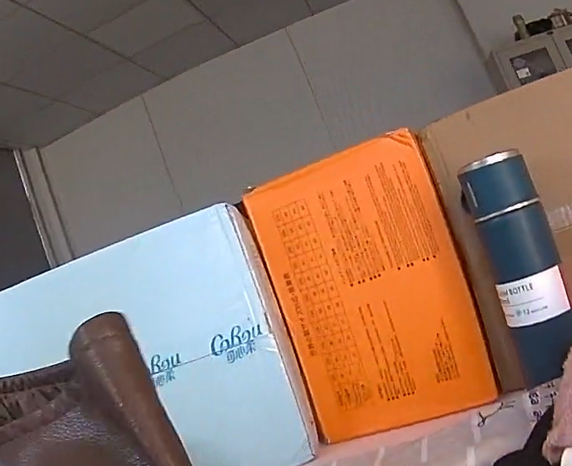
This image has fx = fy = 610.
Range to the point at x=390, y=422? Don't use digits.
sixty-three centimetres
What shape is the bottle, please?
Roughly a cylinder
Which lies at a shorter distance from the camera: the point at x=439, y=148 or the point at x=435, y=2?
the point at x=439, y=148
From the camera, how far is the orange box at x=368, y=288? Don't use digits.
sixty-four centimetres
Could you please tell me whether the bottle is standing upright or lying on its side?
The bottle is standing upright.
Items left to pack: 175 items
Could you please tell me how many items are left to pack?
175 items
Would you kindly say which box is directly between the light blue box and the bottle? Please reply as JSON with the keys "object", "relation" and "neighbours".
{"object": "orange box", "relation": "between", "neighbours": ["light blue box", "bottle"]}
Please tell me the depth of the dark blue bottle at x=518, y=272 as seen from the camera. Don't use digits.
fifty-one centimetres
